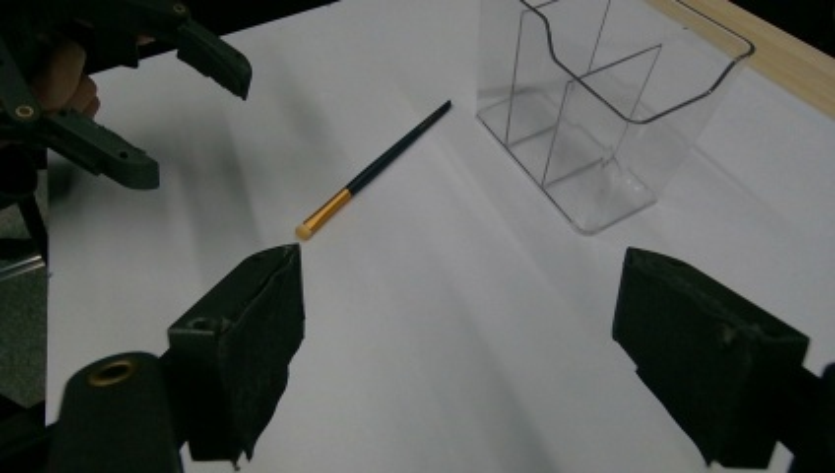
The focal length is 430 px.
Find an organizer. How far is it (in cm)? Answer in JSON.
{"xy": [607, 73], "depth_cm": 21.1}
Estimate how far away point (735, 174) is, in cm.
26.3
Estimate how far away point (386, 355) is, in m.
0.220
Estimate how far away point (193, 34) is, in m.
0.215
